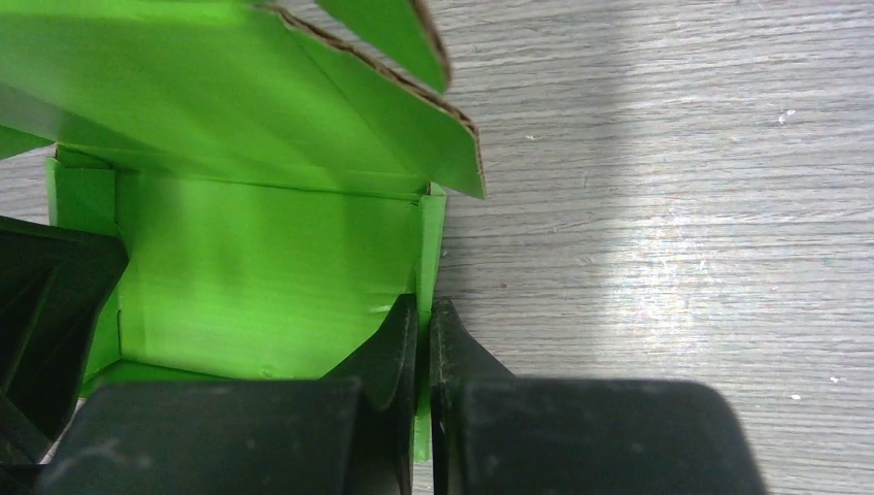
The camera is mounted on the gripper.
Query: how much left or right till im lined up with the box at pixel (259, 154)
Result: 0.04m left
